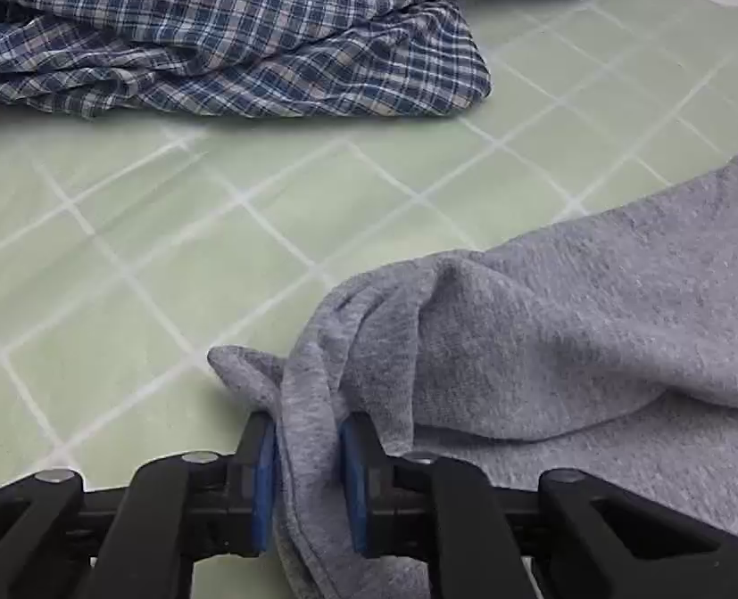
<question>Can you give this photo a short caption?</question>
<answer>Robot gripper handling cloth on a green surface</answer>
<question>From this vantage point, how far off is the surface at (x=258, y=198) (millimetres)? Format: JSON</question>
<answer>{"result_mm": 223}</answer>
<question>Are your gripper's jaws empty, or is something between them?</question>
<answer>Fabric between them</answer>
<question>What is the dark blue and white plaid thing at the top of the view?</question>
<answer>It is a bunched-up piece of plaid cloth, possibly a shirt.</answer>
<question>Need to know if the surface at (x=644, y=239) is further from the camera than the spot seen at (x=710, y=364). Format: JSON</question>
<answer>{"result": true}</answer>
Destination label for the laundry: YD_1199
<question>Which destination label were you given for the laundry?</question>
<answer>The destination label for the laundry is YD_1199.</answer>
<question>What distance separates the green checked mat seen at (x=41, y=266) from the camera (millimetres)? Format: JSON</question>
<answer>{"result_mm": 199}</answer>
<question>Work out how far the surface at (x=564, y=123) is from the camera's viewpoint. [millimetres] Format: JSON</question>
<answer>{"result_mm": 266}</answer>
